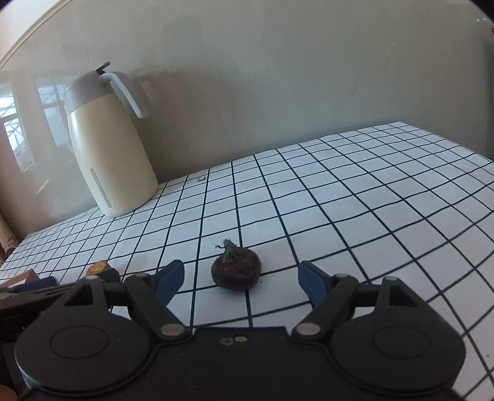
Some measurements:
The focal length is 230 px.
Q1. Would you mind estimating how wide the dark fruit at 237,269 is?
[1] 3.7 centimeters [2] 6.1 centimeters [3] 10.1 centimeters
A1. [1]

